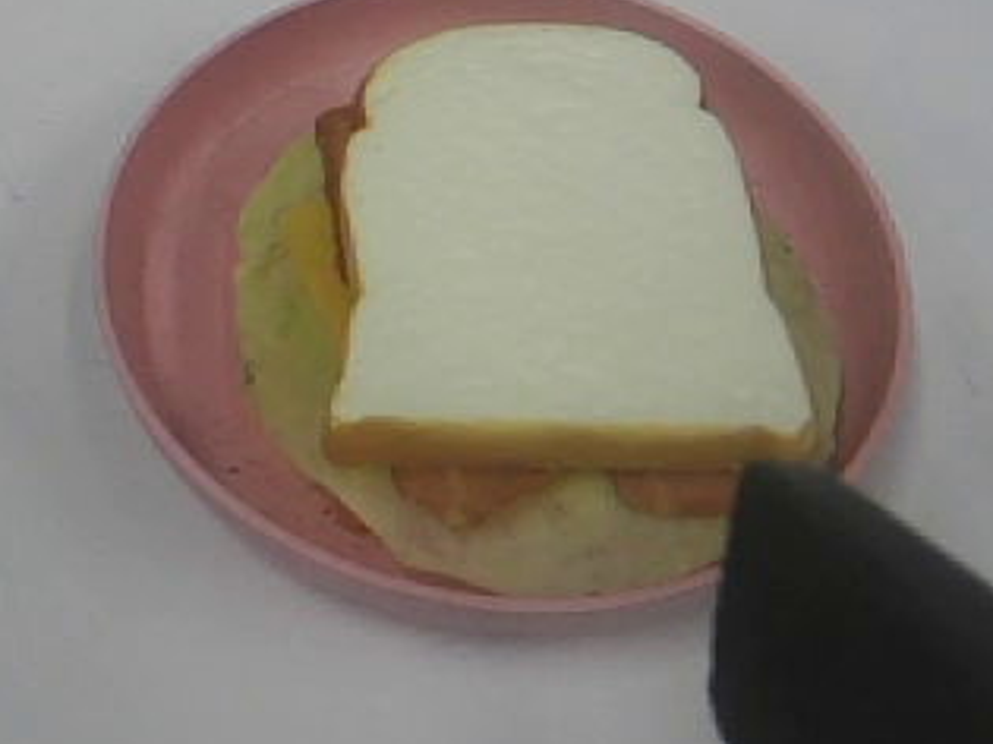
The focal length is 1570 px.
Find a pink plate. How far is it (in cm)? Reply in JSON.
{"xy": [206, 146], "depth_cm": 46.5}
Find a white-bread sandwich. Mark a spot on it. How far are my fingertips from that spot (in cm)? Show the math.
Where the fingertips would meet: pixel (266, 583), depth ~ 12.0 cm
White-bread sandwich: pixel (562, 310), depth ~ 37.6 cm
Forward = object depth - fingertip depth = 37.6 - 12.0 = 25.6 cm
Right of the fingertips ~ 7.1 cm
Down from the fingertips ~ 0.1 cm
Distance = sqrt(forward**2 + right**2 + down**2) = sqrt(25.6**2 + 7.1**2 + 0.1**2) = 26.6 cm
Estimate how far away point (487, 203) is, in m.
0.398
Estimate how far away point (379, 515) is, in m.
0.374
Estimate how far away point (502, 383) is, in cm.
36.4
